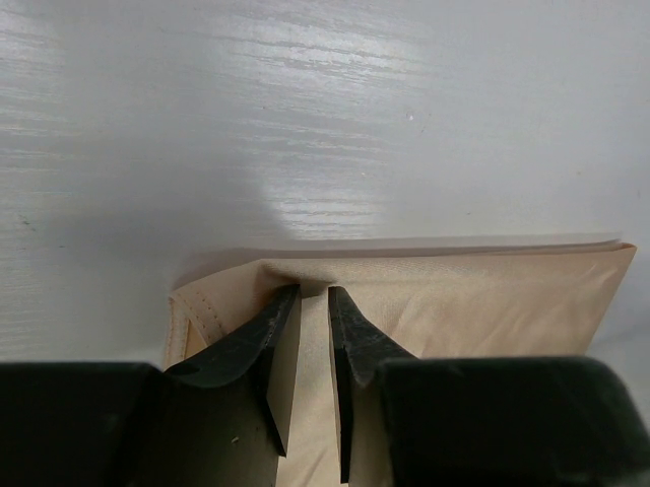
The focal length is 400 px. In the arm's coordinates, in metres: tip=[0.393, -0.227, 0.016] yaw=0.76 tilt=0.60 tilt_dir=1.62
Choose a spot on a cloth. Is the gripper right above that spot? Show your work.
Cloth: pixel (533, 301)
Going straight down, the gripper lands at: (309, 289)
Error right in the picture ≈ 0.130 m
Error up in the picture ≈ -0.041 m
Picture right, in the arm's axes = (cos(yaw), sin(yaw)) = (cos(0.76), sin(0.76)) = (0.725, 0.689)
Picture up, in the arm's axes = (-sin(yaw), cos(yaw)) = (-0.689, 0.725)
Move = error right × picture right + error up × picture up = 0.130 × (0.725, 0.689) + (-0.041) × (-0.689, 0.725) = (0.122, 0.060) m
Target = tip + move = (0.393, -0.227) + (0.122, 0.060) = (0.515, -0.167) m
Length of the move = √(0.122² + 0.060²) = 0.136 m
Lined up (within 0.02 m)? 0.136 ≥ 0.02, so no
